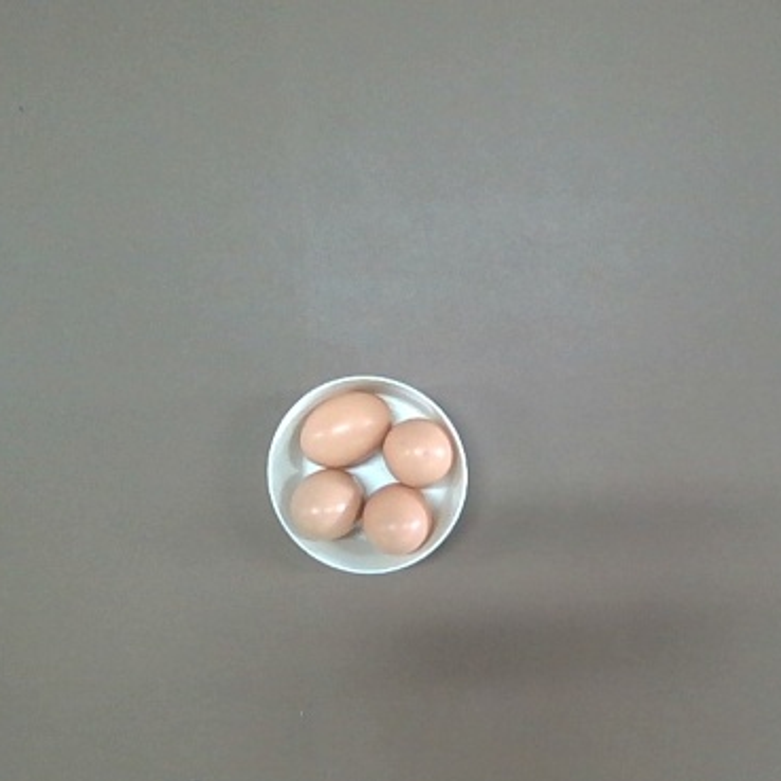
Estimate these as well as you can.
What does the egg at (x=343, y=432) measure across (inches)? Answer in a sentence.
The egg at (x=343, y=432) is roughly 2 in across.
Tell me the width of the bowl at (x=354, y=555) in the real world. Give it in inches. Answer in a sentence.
Edge to edge, the bowl at (x=354, y=555) spans 5 in.
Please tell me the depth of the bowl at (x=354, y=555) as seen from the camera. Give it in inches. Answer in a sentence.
The bowl at (x=354, y=555) sits 20 in from the camera.
